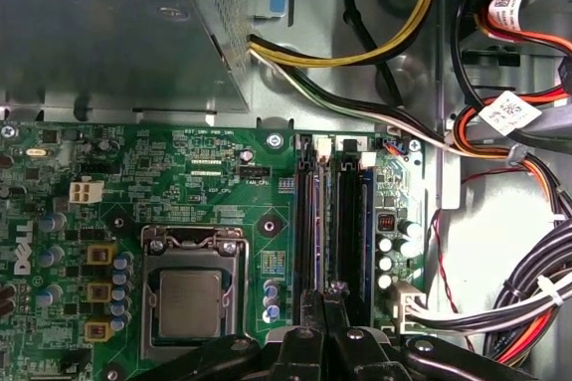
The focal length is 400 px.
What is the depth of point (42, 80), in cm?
14.0
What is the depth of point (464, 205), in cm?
22.2
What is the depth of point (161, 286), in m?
0.191
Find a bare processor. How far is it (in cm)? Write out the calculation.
Position in the image: (189, 301)
Opposite edges: (190, 270), (190, 339)
Apparent span = 339 - 270 = 69 px
Actual span ≈ 3.4 cm
Depth = focal length * actual span / apparent span = 400 * 3.4 / 69 = 19.7 cm
